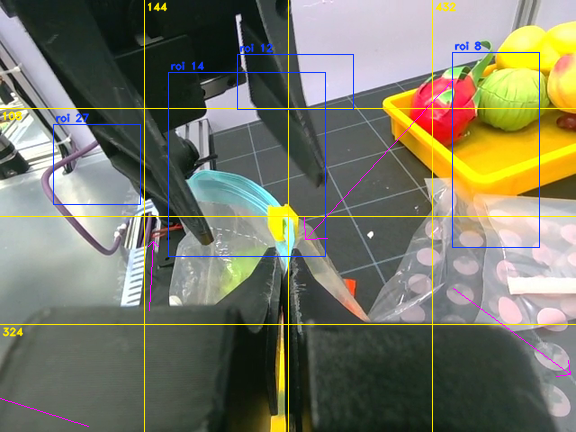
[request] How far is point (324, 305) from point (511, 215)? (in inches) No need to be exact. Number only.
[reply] 15
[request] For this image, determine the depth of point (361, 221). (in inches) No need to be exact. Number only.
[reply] 19
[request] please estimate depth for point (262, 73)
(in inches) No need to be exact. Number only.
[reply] 7
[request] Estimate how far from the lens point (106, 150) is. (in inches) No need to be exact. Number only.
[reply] 7
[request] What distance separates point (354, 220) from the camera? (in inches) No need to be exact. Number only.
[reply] 19
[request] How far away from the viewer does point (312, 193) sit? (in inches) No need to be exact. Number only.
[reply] 21
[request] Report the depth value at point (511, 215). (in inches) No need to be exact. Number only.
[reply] 15
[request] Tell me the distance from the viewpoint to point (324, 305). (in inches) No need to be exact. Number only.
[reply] 3
